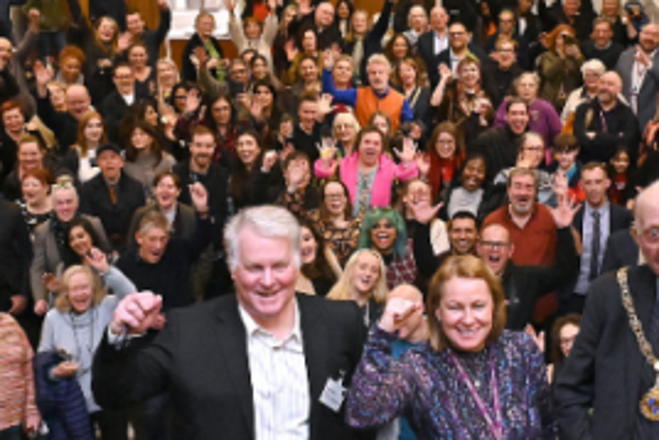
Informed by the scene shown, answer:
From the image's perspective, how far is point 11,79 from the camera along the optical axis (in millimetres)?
8260

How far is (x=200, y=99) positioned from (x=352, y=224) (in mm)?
2325

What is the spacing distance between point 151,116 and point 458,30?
109 inches

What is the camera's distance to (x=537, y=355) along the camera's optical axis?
259cm

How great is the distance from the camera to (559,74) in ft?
27.2

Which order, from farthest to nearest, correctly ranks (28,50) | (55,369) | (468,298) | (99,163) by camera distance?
(28,50), (99,163), (55,369), (468,298)

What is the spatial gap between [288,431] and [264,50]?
7345 mm

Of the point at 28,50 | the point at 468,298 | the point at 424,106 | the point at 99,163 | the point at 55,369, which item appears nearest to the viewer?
the point at 468,298

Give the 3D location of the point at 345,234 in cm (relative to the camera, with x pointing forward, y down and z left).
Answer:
(573, 9, -10)

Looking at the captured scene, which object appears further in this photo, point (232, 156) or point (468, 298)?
point (232, 156)

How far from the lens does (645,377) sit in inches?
97.2

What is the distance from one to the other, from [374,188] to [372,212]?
409mm

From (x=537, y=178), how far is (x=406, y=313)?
3.43m

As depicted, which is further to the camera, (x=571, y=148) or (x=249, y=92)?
(x=249, y=92)

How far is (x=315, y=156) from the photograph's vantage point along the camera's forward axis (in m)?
6.88

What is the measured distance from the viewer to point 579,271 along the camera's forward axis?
17.6 feet

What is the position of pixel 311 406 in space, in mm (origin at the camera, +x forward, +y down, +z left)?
(2610, 491, 45)

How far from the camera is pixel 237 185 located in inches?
252

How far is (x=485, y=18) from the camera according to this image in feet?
35.2

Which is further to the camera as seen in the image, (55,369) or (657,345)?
(55,369)

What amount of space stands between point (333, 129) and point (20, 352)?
276cm

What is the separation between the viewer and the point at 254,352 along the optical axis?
261 centimetres

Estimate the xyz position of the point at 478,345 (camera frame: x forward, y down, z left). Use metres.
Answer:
(2.49, 0.32, -0.38)
